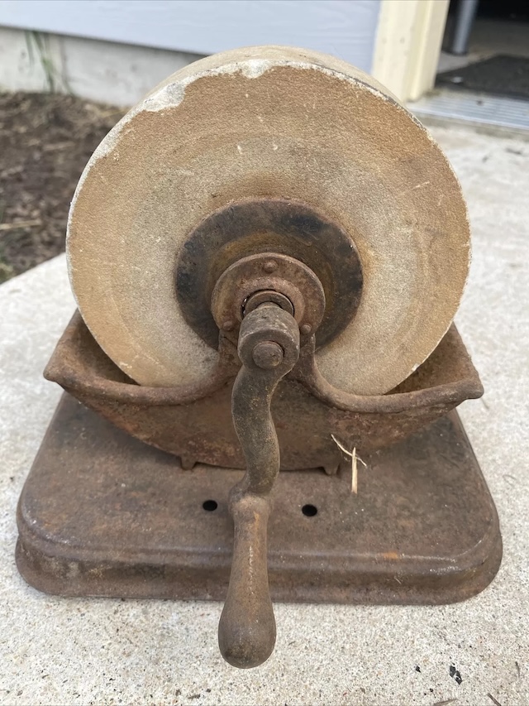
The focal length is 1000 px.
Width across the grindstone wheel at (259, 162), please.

16.6 centimetres.

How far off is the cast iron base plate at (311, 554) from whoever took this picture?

44.7 centimetres.

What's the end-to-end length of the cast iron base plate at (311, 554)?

22.0 centimetres.

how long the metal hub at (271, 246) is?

7.7 centimetres.

